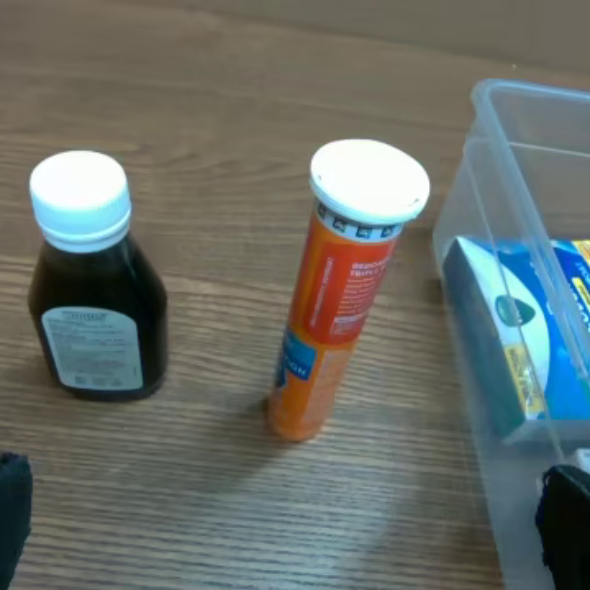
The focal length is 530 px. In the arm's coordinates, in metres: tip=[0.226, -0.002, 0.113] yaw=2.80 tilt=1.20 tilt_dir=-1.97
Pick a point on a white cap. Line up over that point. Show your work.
White cap: pixel (79, 186)
Where the gripper would land: below the picture
Offset right in the picture ≈ -0.061 m
Offset up in the picture ≈ 0.097 m
Picture right, in the arm's axes = (cos(yaw), sin(yaw)) = (cos(2.80), sin(2.80)) = (-0.942, 0.335)
Picture up, in the arm's axes = (-sin(yaw), cos(yaw)) = (-0.335, -0.942)
Move = offset right × picture right + offset up × picture up = -0.061 × (-0.942, 0.335) + 0.097 × (-0.335, -0.942) = (0.025, -0.112) m
Target = tip + move = (0.226, -0.002) + (0.025, -0.112) = (0.251, -0.114) m
Distance to move = √(0.025² + (-0.112)²) = 0.115 m
Already lined up (within 0.02 m)? 0.115 ≥ 0.02, so no
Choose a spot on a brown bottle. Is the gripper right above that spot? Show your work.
Brown bottle: pixel (97, 292)
Where the gripper would land: below the picture
Offset right in the picture ≈ -0.056 m
Offset up in the picture ≈ 0.087 m
Picture right, in the arm's axes = (cos(yaw), sin(yaw)) = (cos(2.80), sin(2.80)) = (-0.942, 0.335)
Picture up, in the arm's axes = (-sin(yaw), cos(yaw)) = (-0.335, -0.942)
Move = offset right × picture right + offset up × picture up = -0.056 × (-0.942, 0.335) + 0.087 × (-0.335, -0.942) = (0.024, -0.101) m
Target = tip + move = (0.226, -0.002) + (0.024, -0.101) = (0.250, -0.103) m
Distance to move = √(0.024² + (-0.101)²) = 0.104 m
Lined up (within 0.02 m)? 0.104 ≥ 0.02, so no
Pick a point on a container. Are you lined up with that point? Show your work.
Container: pixel (371, 186)
Where the gripper would land: below the picture
Offset right in the picture ≈ 0.023 m
Offset up in the picture ≈ 0.079 m
Picture right, in the arm's axes = (cos(yaw), sin(yaw)) = (cos(2.80), sin(2.80)) = (-0.942, 0.335)
Picture up, in the arm's axes = (-sin(yaw), cos(yaw)) = (-0.335, -0.942)
Move = offset right × picture right + offset up × picture up = 0.023 × (-0.942, 0.335) + 0.079 × (-0.335, -0.942) = (-0.048, -0.067) m
Target = tip + move = (0.226, -0.002) + (-0.048, -0.067) = (0.178, -0.069) m
Distance to move = √((-0.048)² + (-0.067)²) = 0.082 m
Lined up (within 0.02 m)? 0.082 ≥ 0.02, so no
